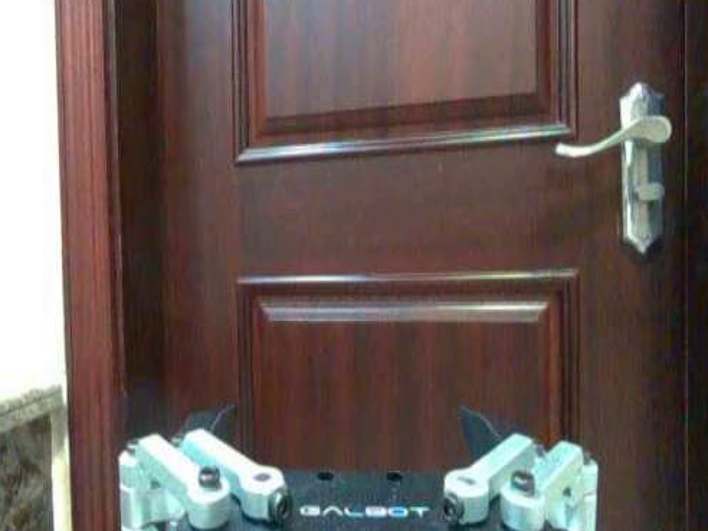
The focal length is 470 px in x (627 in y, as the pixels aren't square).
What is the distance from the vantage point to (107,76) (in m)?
0.558

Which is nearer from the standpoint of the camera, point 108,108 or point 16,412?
point 16,412

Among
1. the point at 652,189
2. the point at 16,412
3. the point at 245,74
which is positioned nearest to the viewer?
the point at 16,412

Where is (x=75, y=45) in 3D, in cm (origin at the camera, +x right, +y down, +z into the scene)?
(-34.5, -20.5, 55.5)

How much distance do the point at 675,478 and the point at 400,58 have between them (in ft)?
1.640

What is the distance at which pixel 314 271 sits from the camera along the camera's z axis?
0.631 m

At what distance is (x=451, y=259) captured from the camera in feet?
1.977

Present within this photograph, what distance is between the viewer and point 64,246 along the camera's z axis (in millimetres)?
561

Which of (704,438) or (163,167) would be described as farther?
(163,167)

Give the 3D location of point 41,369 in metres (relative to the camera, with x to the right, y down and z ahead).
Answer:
(-0.398, 0.099, 0.567)

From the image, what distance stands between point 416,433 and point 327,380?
0.128 metres

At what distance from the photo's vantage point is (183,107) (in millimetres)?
653

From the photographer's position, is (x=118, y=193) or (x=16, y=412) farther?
(x=118, y=193)

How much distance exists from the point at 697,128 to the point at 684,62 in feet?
0.207

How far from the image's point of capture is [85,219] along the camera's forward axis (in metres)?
0.557

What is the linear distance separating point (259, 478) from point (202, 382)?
1.864 ft

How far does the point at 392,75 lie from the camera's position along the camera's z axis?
611mm

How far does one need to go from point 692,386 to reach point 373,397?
0.363 m

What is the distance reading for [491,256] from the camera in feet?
1.952

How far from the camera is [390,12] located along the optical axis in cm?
61.0

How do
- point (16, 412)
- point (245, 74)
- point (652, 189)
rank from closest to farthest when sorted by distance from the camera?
point (16, 412), point (652, 189), point (245, 74)

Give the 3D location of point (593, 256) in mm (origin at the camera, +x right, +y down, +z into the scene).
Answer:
(286, -8, 575)

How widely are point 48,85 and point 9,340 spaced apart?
25.5cm
